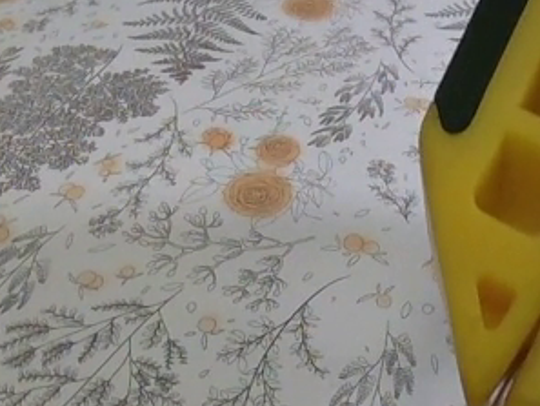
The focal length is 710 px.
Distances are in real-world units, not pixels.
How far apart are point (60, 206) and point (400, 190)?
0.19 meters

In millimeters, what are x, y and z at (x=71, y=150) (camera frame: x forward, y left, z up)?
(443, 119, 31)

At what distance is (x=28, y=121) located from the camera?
1.523 ft

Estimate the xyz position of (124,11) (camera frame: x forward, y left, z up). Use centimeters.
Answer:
(56.1, 10.8, 14.2)

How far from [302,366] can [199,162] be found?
157mm

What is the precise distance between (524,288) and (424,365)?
0.848 ft

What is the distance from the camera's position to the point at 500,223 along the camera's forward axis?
0.279 ft

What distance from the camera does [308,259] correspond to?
37.8cm

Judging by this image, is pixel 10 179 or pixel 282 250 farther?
pixel 10 179

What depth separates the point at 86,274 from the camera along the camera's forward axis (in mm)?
371

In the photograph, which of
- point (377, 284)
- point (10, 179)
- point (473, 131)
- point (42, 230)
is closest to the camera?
point (473, 131)

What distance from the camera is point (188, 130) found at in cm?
45.8

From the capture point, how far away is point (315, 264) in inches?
14.78

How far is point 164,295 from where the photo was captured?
0.36 m

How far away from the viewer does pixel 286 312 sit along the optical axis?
13.84 inches

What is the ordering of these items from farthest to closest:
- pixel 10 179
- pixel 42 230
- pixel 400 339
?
pixel 10 179 > pixel 42 230 > pixel 400 339

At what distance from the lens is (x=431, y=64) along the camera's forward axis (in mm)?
515

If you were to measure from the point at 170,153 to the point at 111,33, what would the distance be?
14.5 centimetres

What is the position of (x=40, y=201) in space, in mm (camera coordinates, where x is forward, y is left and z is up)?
(411, 128, 0)

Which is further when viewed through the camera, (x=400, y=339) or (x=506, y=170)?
(x=400, y=339)

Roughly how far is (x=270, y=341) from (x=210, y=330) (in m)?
0.03

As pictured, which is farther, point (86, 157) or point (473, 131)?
point (86, 157)

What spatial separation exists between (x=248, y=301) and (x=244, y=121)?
5.80 inches
